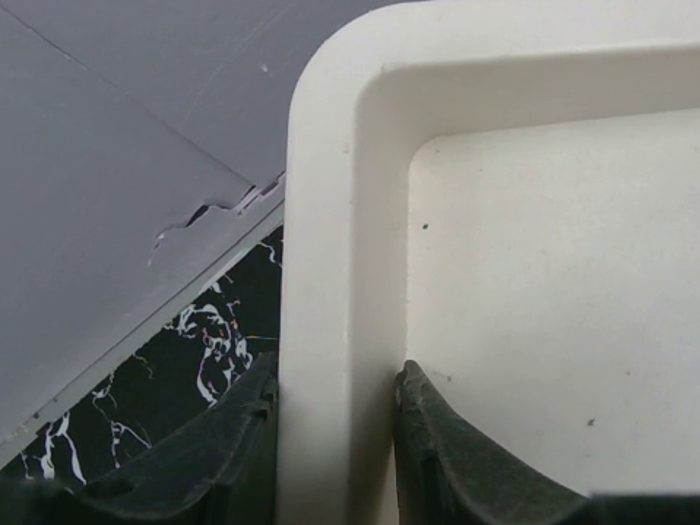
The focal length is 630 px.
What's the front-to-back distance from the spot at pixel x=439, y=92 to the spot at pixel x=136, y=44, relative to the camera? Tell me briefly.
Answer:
The spot at pixel x=136, y=44 sits 6.7 inches further back.
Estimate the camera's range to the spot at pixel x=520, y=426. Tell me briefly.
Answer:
Estimated at 5.4 inches.
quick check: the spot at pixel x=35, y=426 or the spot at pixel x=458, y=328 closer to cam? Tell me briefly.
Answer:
the spot at pixel x=458, y=328
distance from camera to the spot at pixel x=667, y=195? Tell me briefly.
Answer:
It's about 5.4 inches away.
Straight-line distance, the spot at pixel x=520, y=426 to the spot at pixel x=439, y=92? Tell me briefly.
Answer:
The distance is about 2.9 inches.
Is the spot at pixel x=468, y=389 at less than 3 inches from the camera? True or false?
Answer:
False
